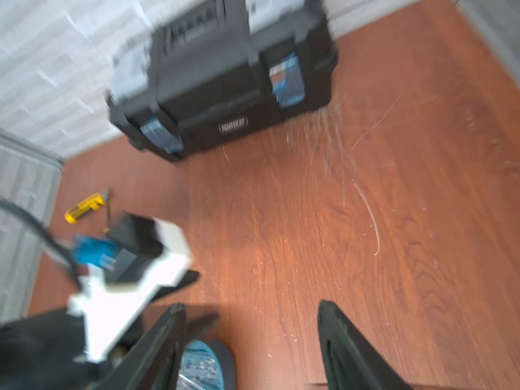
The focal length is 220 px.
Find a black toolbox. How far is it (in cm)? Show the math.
Location: (219, 75)
Opposite edges: (109, 111), (328, 30)
Size in pixels = √((328 - 109)² + (111 - 30)²) = 233 px
Physical size ≈ 37.2 cm
Depth = focal length · physical size / size in pixels = 220 · 37.2 / 233 = 35.1 cm
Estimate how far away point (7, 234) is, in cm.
62.8
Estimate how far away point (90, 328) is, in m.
0.150
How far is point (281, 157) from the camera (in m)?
0.433
